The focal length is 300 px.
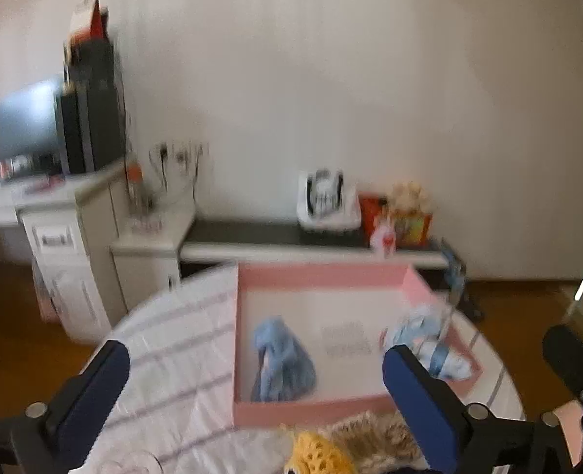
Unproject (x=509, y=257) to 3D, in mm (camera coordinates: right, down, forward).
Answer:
(1537, 110, 1718)

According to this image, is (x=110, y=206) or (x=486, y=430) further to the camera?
(x=110, y=206)

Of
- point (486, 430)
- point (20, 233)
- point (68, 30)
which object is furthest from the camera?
point (20, 233)

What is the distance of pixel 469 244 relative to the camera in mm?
1637

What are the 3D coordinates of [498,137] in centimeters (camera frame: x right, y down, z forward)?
(118.7, -57.6, 135.3)

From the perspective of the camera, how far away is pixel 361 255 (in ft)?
4.020

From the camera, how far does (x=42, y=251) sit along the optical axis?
2.857 ft

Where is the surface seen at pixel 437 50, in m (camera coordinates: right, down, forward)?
(0.738, -0.911, 1.150)

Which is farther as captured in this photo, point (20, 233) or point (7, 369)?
point (20, 233)

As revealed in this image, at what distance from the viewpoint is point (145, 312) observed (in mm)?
372

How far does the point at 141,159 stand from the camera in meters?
1.270

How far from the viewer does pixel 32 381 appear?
0.804 metres

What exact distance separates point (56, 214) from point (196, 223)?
0.657 meters

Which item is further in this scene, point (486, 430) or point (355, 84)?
point (355, 84)

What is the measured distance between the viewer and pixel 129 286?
1136mm

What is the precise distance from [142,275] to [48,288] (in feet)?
1.449

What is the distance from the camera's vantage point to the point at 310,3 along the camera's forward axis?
1037 millimetres

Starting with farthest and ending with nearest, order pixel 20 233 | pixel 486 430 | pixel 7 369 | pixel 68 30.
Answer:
pixel 20 233 → pixel 68 30 → pixel 7 369 → pixel 486 430

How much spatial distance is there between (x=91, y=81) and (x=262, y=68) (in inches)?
27.92

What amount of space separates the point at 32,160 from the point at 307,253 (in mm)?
1470

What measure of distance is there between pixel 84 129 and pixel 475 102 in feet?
5.935

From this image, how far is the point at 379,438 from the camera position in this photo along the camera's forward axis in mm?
221

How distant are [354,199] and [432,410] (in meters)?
1.291
